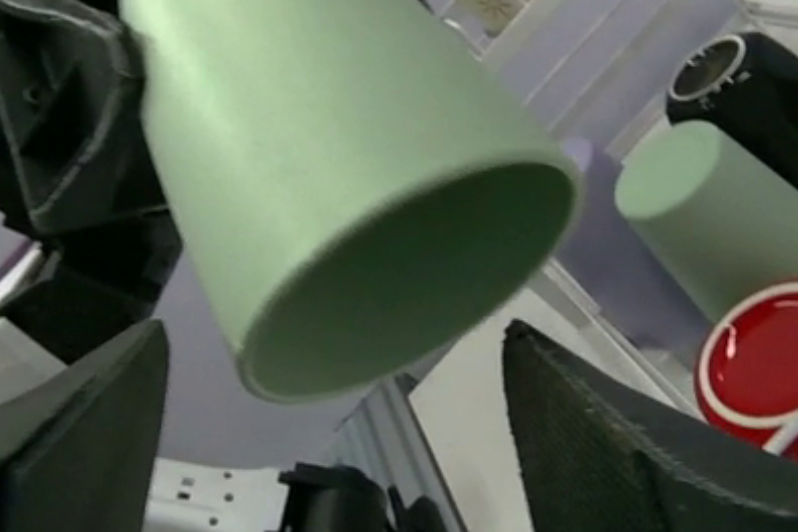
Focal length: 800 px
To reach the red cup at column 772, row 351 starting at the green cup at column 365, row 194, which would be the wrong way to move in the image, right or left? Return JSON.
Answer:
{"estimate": "left"}
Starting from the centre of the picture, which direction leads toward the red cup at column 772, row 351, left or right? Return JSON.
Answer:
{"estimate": "right"}
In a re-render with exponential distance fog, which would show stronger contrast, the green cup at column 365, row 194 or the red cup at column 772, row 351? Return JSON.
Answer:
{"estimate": "the green cup"}
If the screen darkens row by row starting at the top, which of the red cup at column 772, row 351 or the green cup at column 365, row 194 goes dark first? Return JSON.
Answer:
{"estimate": "the green cup"}
